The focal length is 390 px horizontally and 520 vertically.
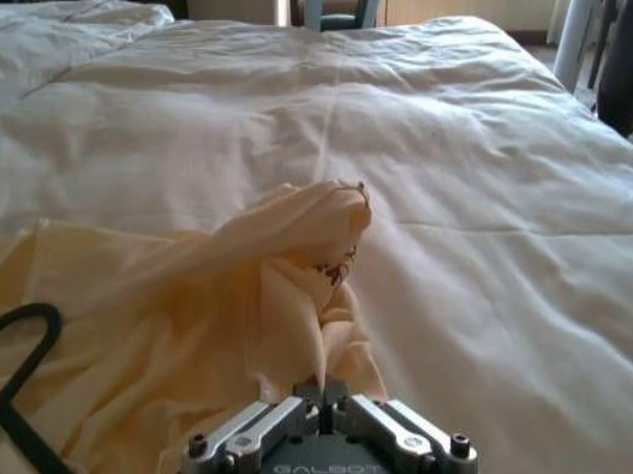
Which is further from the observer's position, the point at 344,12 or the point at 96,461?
the point at 344,12

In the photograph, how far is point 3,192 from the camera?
1.492 feet

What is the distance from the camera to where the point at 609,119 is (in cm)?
87.0

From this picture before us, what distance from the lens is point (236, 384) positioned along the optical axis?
0.254 metres

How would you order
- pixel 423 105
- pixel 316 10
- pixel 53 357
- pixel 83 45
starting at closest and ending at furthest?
pixel 53 357 < pixel 423 105 < pixel 83 45 < pixel 316 10

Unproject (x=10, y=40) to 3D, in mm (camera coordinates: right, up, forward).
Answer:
(-658, 317, 813)

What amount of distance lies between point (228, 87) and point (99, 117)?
0.241 metres

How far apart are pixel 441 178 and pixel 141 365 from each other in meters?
0.356

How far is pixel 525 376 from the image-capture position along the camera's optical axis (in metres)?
0.267

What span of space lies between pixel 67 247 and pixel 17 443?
5.93 inches

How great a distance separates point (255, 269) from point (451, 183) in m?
0.271

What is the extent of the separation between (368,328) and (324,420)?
0.124m

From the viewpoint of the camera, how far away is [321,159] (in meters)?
0.495

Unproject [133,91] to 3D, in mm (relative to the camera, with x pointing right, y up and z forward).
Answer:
(-354, 211, 745)

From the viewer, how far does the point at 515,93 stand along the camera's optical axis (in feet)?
2.287

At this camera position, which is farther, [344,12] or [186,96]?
[344,12]

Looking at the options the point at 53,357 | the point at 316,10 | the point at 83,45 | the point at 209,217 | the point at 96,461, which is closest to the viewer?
the point at 96,461

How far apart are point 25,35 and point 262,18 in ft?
7.524

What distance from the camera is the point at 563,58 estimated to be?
2749 mm

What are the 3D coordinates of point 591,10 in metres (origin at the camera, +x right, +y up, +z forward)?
(1.743, 1.078, 2.628)

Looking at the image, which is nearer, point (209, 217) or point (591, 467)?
point (591, 467)

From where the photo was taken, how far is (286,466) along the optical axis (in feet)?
0.416

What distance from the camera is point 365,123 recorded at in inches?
22.57
